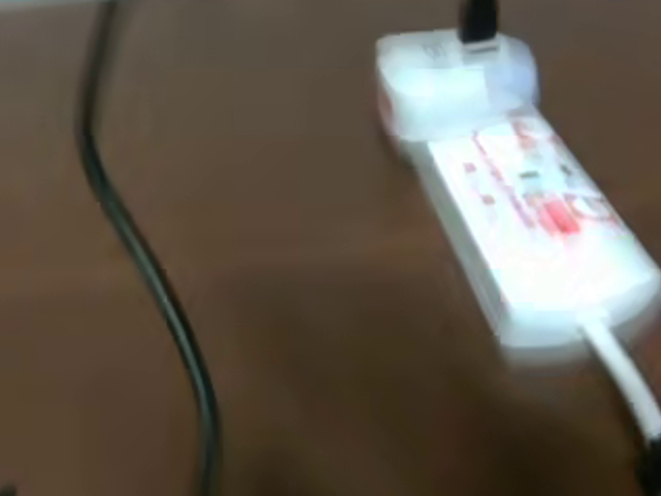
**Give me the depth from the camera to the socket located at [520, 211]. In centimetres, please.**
27.8

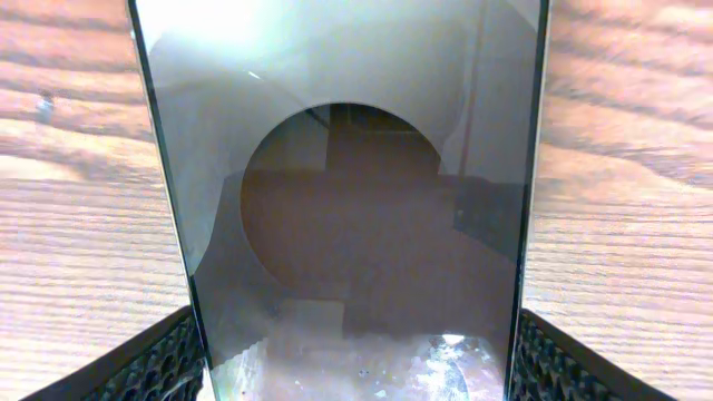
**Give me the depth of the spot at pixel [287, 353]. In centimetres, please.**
9.7

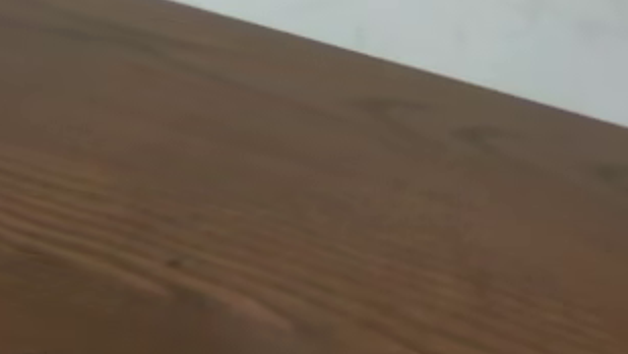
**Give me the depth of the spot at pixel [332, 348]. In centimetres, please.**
32.0

